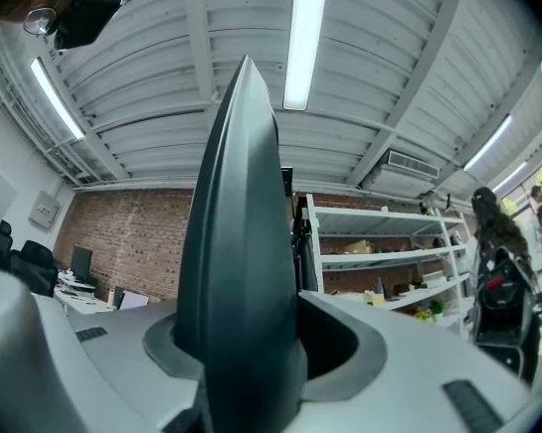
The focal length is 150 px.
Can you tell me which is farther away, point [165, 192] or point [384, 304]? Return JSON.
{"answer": "point [165, 192]"}
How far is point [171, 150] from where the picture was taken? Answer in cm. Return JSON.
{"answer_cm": 180}
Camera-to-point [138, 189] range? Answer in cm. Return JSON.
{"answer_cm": 192}
